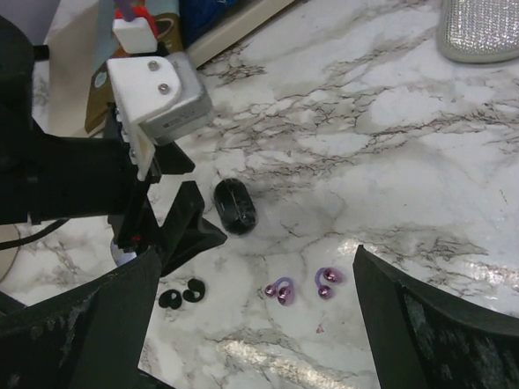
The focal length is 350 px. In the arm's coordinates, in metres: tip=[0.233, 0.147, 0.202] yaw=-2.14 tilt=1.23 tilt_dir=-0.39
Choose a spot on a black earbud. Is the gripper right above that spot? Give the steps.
Black earbud: pixel (193, 295)
Spot straight below the gripper: (354, 293)
Gap right in the picture ≈ -0.175 m
Gap up in the picture ≈ 0.007 m
Picture right, in the arm's axes = (cos(yaw), sin(yaw)) = (cos(-2.14), sin(-2.14)) = (-0.539, -0.842)
Picture up, in the arm's axes = (-sin(yaw), cos(yaw)) = (0.842, -0.539)
Move = gap right × picture right + gap up × picture up = -0.175 × (-0.539, -0.842) + 0.007 × (0.842, -0.539) = (0.100, 0.144) m
New position = tip + move = (0.233, 0.147) + (0.100, 0.144) = (0.333, 0.291) m
Distance to move = √(0.100² + 0.144²) = 0.175 m
Lined up (within 0.02 m)? 0.175 ≥ 0.02, so no
